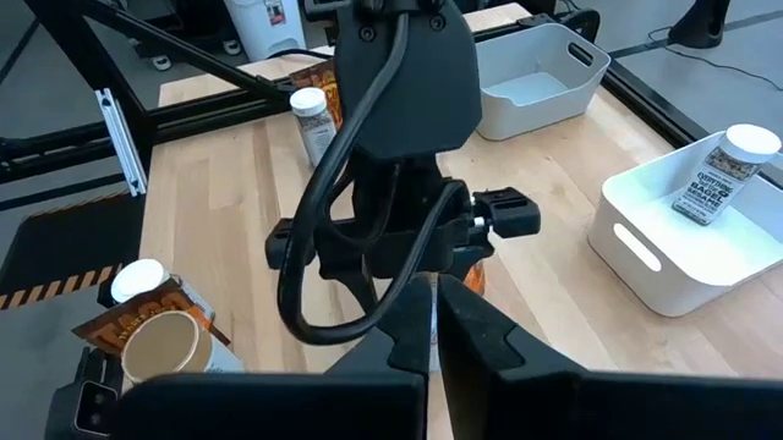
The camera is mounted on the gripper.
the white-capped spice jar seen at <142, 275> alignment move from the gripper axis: Left 233 millimeters; down 110 millimeters
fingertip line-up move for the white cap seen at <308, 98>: Left 118 millimeters; up 27 millimeters
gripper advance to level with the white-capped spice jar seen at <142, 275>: 213 millimeters
